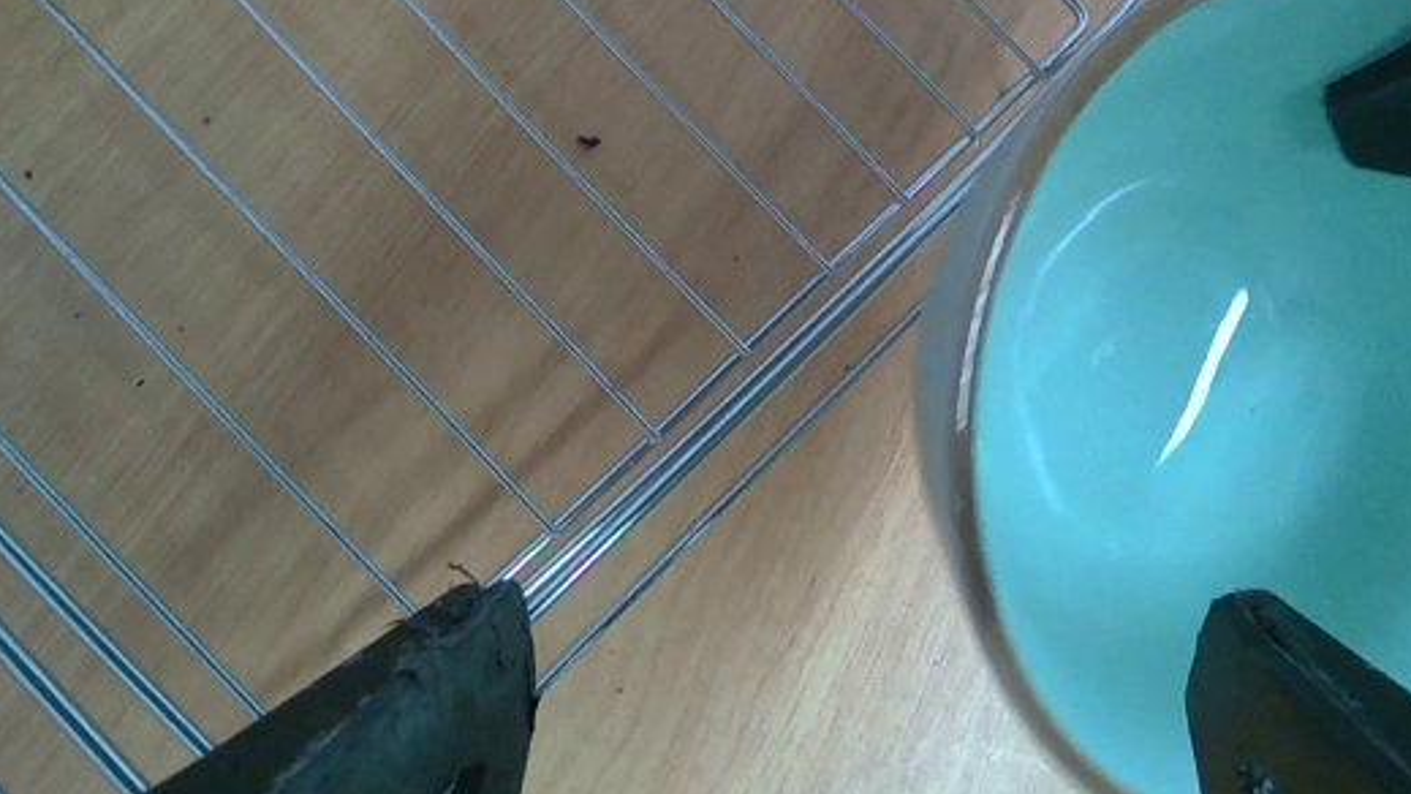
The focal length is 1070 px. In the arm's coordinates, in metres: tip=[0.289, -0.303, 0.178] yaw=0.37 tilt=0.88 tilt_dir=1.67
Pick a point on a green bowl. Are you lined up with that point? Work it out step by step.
Green bowl: at (1273, 384)
Going straight down, the gripper lands at: (634, 670)
Offset right in the picture: about 0.095 m
Offset up in the picture: about 0.048 m
Picture right, in the arm's axes = (cos(yaw), sin(yaw)) = (cos(0.37), sin(0.37)) = (0.932, 0.362)
Picture up, in the arm's axes = (-sin(yaw), cos(yaw)) = (-0.362, 0.932)
Move = offset right * picture right + offset up * picture up = 0.095 * (0.932, 0.362) + 0.048 * (-0.362, 0.932) = (0.071, 0.079) m
Target = tip + move = (0.289, -0.303) + (0.071, 0.079) = (0.360, -0.224) m
Length of the move = sqrt(0.071^2 + 0.079^2) = 0.106 m
Lined up (within 0.02 m)? 0.106 >= 0.02, so no
